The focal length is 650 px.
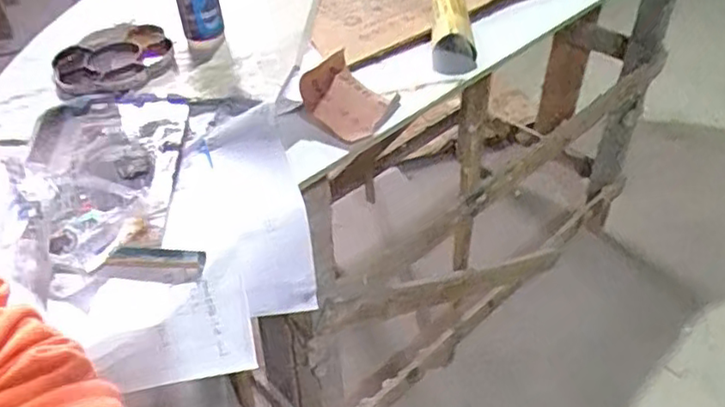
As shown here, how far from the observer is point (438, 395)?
4.372ft

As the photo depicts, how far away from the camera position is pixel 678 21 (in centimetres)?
177.0

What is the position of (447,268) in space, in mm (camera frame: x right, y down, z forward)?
(139, 107, 1071)

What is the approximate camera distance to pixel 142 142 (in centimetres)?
73.5

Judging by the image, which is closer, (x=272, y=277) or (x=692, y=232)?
(x=272, y=277)

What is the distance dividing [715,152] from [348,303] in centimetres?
147.6

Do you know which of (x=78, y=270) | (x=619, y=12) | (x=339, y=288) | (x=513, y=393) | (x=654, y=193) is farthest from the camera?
(x=654, y=193)

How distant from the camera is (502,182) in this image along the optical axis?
1128 millimetres

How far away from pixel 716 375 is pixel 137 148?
50.35 inches

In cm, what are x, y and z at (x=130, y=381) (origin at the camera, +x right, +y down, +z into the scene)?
(-18.9, 14.5, 53.0)

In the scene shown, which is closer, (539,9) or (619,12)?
(539,9)

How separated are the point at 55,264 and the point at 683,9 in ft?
5.687

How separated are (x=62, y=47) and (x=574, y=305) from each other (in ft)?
4.064

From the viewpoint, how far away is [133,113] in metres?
0.786

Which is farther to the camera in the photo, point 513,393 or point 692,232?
point 692,232

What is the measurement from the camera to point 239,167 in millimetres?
705

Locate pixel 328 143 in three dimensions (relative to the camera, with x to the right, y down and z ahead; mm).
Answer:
(-38, -66, 724)

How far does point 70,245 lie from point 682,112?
1.889m

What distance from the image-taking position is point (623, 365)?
1506 millimetres

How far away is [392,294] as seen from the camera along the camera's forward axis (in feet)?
3.327

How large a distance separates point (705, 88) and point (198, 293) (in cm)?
182.3

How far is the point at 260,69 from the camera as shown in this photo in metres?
0.891

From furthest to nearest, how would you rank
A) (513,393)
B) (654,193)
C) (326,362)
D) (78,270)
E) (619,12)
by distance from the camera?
(654,193) → (619,12) → (513,393) → (326,362) → (78,270)
